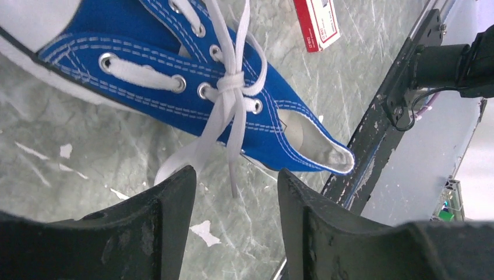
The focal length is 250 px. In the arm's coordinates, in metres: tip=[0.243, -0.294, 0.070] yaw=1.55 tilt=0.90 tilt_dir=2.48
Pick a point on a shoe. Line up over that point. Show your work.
Shoe: at (144, 56)
Going straight down, the gripper lands at: (190, 149)
Offset right in the image ≈ -0.043 m
Offset up in the image ≈ 0.062 m
Image right, in the arm's axes = (cos(yaw), sin(yaw)) = (cos(1.55), sin(1.55)) = (0.021, 1.000)
Image up, in the arm's axes = (-sin(yaw), cos(yaw)) = (-1.000, 0.021)
Move = offset right × image right + offset up × image up = -0.043 × (0.021, 1.000) + 0.062 × (-1.000, 0.021) = (-0.063, -0.042) m
Target = tip + move = (0.243, -0.294) + (-0.063, -0.042) = (0.180, -0.336) m
Length of the move = √((-0.063)² + (-0.042)²) = 0.076 m
Lined up already (within 0.02 m)? 0.076 ≥ 0.02, so no
